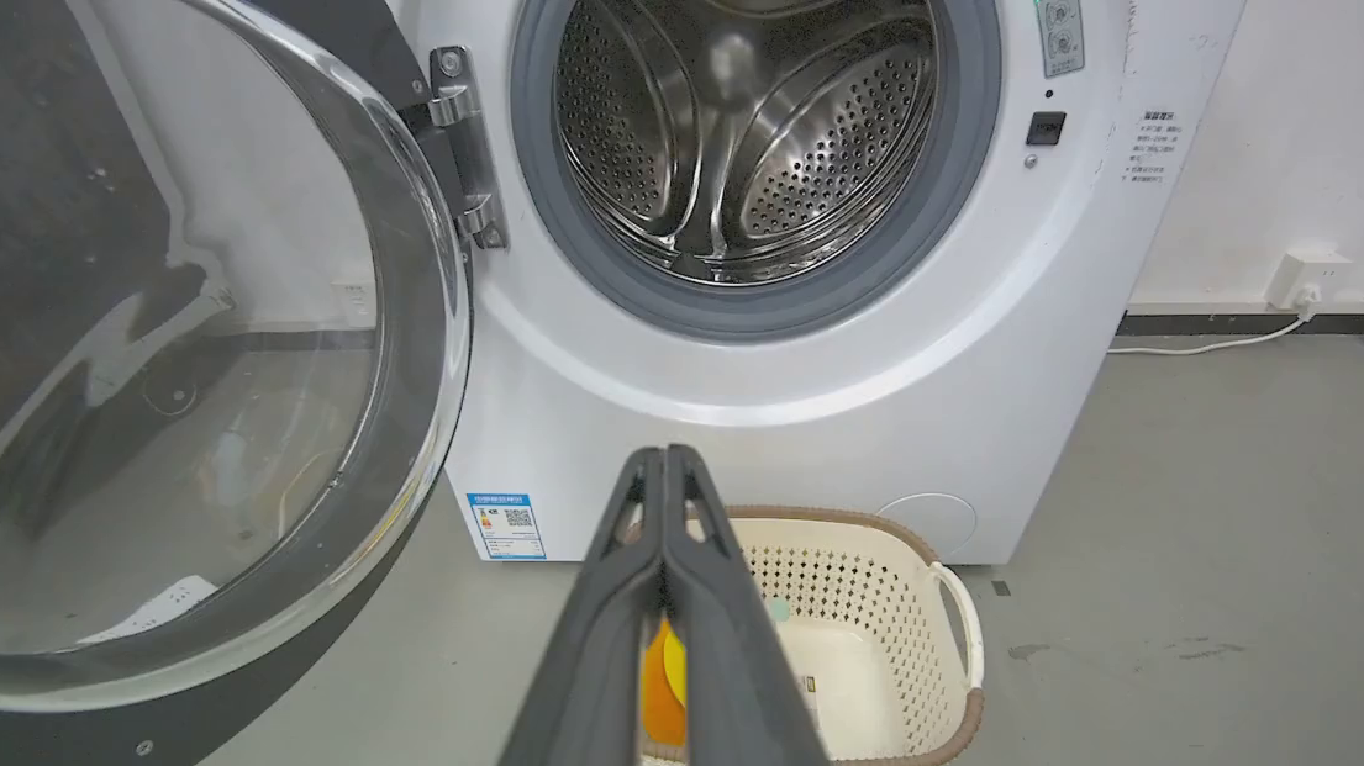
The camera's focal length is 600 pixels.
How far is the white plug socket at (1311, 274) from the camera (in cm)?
95.8
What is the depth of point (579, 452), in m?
0.595
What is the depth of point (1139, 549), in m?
0.714
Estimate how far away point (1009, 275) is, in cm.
47.2
